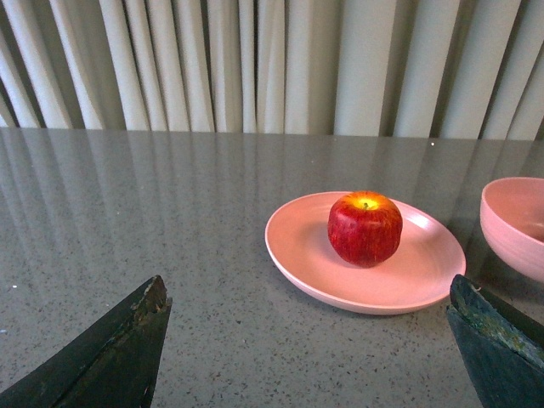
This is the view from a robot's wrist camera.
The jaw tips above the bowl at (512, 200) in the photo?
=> No.
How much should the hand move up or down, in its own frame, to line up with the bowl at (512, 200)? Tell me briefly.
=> Move the gripper 0.105 meters down.
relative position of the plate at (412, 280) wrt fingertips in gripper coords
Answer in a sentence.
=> 0.124 meters to the right, 0.148 meters down and 0.164 meters forward to get there.
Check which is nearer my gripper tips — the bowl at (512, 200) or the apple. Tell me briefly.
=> Go with the apple.
